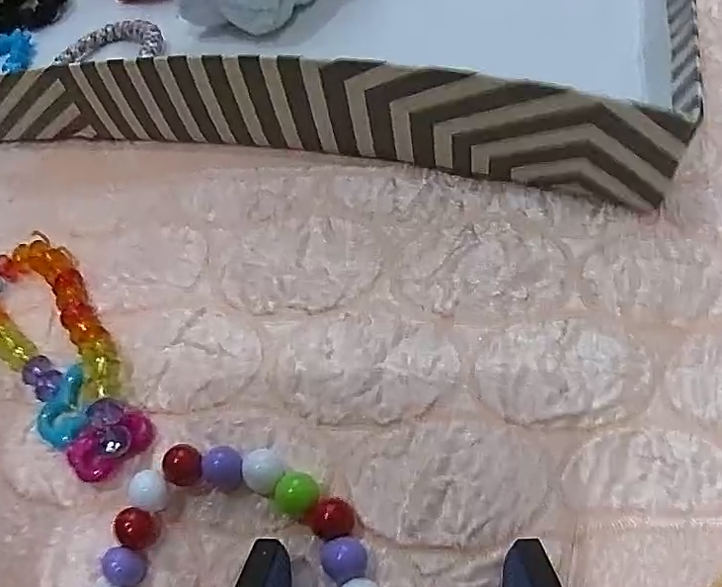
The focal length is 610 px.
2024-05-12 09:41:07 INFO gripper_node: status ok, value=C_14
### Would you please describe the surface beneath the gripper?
It is a pale pink, textured surface with a pattern of raised, rounded stone-like shapes.

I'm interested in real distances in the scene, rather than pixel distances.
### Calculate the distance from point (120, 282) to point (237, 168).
4.8 centimetres

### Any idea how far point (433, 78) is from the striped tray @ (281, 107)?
4.4 centimetres

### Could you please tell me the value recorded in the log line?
C_14

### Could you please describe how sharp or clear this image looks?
The image is somewhat soft and grainy, though the main objects are still easy to make out.

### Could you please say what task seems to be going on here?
Possibly picking up beaded bracelets

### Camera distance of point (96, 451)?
13.0 centimetres

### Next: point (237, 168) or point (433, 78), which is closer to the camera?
Point (433, 78)

